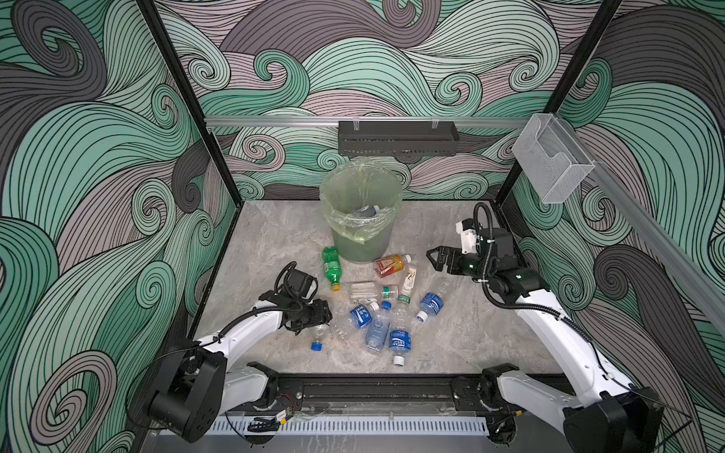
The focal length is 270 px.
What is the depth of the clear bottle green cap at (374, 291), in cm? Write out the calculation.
Opposite edges: (349, 291), (399, 291)
Physical size ≈ 17.6 cm
Size in pixels = 399 - 349 = 50 px
Depth = focal length · physical size / size in pixels = 270 · 17.6 / 50 = 95.0 cm
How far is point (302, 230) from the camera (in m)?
1.135
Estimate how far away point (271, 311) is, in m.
0.580
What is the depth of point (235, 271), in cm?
100.3
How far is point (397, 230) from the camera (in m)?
1.134
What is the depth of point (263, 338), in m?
0.854
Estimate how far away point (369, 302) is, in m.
0.893
